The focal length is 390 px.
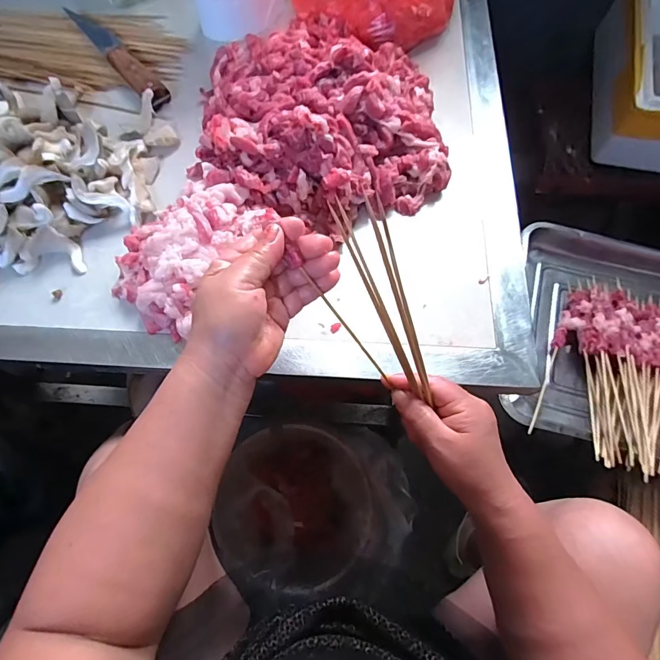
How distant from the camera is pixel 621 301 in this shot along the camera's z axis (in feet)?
2.000

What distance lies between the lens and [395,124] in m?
0.443

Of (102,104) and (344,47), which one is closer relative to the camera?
(344,47)

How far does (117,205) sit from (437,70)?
1.441 ft

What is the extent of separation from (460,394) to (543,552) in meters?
0.137

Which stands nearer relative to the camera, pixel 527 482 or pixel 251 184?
pixel 251 184

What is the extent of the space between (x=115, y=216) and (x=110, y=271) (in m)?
0.068

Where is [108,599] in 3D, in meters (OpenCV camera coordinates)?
(-0.135, 0.164, 0.212)

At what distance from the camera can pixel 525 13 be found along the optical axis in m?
0.818

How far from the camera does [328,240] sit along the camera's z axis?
1.010ft

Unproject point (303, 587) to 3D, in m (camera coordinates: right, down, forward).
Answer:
(-0.037, 0.353, 0.500)

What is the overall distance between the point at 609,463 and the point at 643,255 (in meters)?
0.350

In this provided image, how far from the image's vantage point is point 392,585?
1.792ft

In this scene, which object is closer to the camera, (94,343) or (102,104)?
(94,343)

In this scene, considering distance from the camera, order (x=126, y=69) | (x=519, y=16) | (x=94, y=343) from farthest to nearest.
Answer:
(x=519, y=16) > (x=126, y=69) > (x=94, y=343)

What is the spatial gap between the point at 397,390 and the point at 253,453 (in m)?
0.322

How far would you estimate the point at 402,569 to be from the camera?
564 mm

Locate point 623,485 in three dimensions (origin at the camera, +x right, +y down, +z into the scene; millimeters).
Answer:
(425, 231, 586)

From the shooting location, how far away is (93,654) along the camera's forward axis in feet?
0.654

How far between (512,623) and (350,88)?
1.684ft

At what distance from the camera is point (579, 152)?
2.606ft

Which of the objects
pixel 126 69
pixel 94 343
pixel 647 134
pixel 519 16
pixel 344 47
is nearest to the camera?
pixel 94 343

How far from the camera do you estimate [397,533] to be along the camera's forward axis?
540 mm
